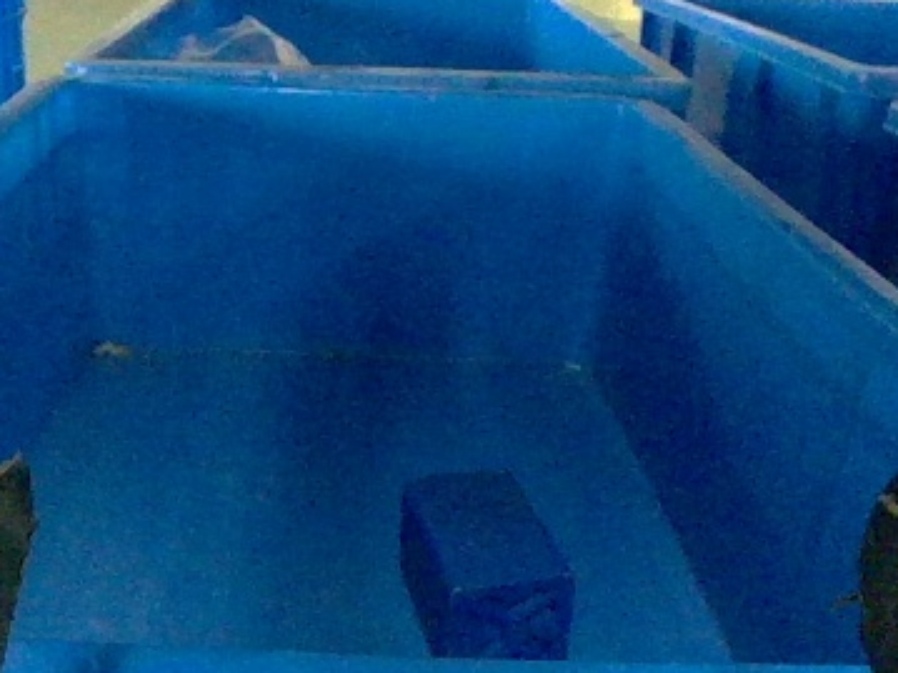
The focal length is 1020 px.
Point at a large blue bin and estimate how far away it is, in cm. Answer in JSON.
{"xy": [481, 28], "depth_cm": 95.9}
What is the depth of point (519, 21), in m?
0.955
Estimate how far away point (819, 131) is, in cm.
60.5
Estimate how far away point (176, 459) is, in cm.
48.2
